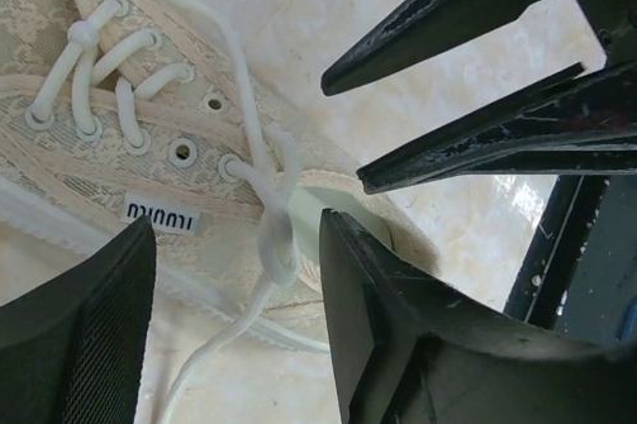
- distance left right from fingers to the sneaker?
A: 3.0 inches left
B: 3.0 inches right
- A
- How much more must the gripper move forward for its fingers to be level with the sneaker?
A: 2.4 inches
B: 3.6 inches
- A
